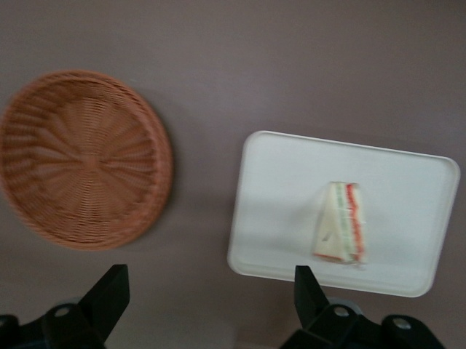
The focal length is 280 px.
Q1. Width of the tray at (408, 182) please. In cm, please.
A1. 26.8 cm

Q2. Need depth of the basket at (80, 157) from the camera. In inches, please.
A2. 19.5 in

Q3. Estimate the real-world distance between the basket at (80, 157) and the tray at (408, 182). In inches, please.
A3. 22.9 in

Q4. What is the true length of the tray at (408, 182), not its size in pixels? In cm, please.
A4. 38.6 cm

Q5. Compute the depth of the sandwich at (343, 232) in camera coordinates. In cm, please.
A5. 44.4 cm

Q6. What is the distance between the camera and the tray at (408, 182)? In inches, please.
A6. 19.7 in

